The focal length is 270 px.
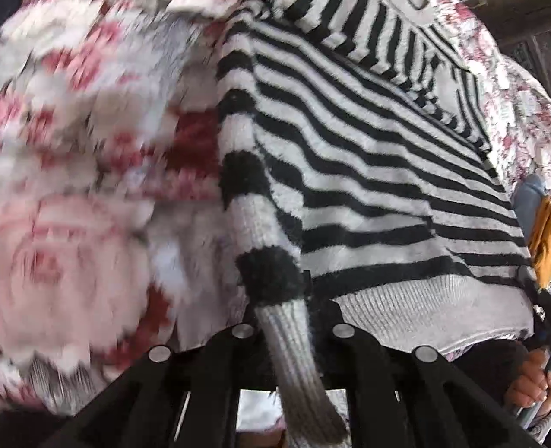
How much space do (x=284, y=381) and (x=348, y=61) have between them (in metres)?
0.252

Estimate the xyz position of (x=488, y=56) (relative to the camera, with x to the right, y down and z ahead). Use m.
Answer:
(0.484, -0.380, 0.362)

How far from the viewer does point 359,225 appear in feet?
0.559

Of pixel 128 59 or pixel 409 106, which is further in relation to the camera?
pixel 409 106

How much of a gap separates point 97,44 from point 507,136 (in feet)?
2.517

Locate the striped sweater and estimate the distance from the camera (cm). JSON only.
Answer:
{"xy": [372, 173], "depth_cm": 19.4}

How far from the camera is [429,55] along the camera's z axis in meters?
0.275

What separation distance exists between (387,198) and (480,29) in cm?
56.2

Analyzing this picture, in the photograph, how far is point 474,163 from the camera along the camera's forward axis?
290 millimetres

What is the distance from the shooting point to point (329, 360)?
0.247ft

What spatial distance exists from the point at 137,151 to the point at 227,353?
12.3 centimetres

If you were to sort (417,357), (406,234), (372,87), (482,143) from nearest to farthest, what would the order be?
(417,357)
(406,234)
(372,87)
(482,143)

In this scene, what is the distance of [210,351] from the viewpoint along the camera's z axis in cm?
7.1

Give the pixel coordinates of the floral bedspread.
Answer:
[61,207]

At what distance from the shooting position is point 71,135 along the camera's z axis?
0.119 m

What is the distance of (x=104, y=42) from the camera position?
0.120 m

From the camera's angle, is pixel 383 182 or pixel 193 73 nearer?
pixel 193 73

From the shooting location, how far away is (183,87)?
0.484 ft

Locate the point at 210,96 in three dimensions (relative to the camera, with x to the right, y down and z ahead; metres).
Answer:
(-0.043, -0.082, 0.153)
